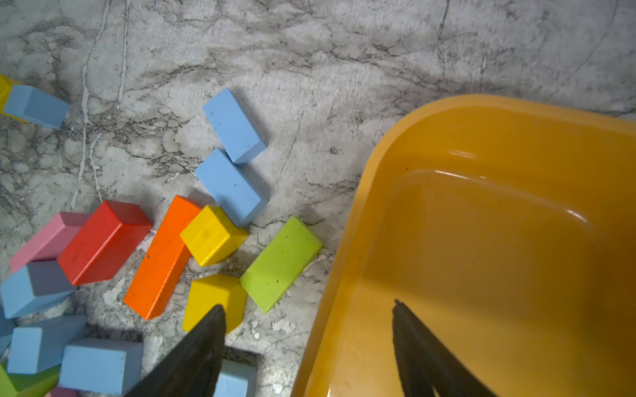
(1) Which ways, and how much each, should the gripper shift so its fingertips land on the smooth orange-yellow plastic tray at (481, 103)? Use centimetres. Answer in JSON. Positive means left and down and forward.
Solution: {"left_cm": -7.5, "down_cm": -7.7, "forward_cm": 4.3}
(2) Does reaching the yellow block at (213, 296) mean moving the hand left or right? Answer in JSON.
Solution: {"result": "left"}
